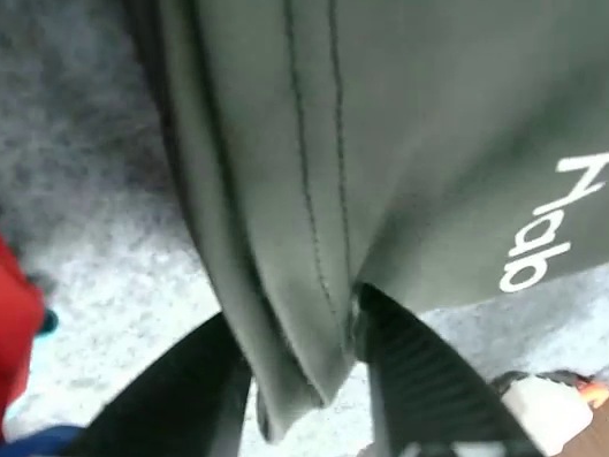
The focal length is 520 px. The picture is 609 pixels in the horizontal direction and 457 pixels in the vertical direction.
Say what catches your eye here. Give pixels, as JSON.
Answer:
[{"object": "stitched hem", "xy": [298, 322]}]

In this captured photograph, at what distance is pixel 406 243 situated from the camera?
0.124 metres

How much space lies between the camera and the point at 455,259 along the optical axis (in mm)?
132

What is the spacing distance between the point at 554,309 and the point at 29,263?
0.169 metres

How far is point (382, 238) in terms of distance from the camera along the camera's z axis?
0.396 ft

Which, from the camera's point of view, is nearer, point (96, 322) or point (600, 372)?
point (96, 322)

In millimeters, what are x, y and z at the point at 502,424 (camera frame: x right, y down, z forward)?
(32, 32, 85)

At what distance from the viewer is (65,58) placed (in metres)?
0.078

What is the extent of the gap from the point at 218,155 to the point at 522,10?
5.8cm

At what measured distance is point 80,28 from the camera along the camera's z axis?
0.076 m

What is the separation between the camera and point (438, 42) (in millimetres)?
88

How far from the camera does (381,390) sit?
3.70 inches

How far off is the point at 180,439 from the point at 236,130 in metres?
0.051

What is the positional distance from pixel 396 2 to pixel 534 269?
94 millimetres

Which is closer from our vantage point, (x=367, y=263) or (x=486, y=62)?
(x=486, y=62)

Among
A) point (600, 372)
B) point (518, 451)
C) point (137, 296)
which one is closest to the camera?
point (518, 451)

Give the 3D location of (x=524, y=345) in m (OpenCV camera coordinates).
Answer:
(0.086, 0.046, 0.205)

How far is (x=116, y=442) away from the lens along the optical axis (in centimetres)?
8.2
